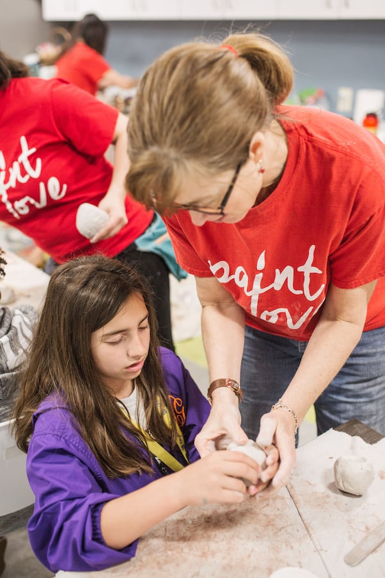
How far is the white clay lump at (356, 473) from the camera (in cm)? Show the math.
Endpoints: (333, 476), (374, 476)
Real span ≈ 7.2 cm
Span in the image = 374 − 333 = 41 px
Focal length ≈ 570 px
Distance from the camera = focal length × real span ÷ span in the image = 570 × 7.2 ÷ 41 = 100.1 cm
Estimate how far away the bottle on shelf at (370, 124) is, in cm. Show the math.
Endpoints: (374, 112), (374, 134)
Real span ≈ 12.1 cm
Span in the image = 134 − 112 = 22 px
Distance from the camera = focal length × real span ÷ span in the image = 570 × 12.1 ÷ 22 = 313.5 cm
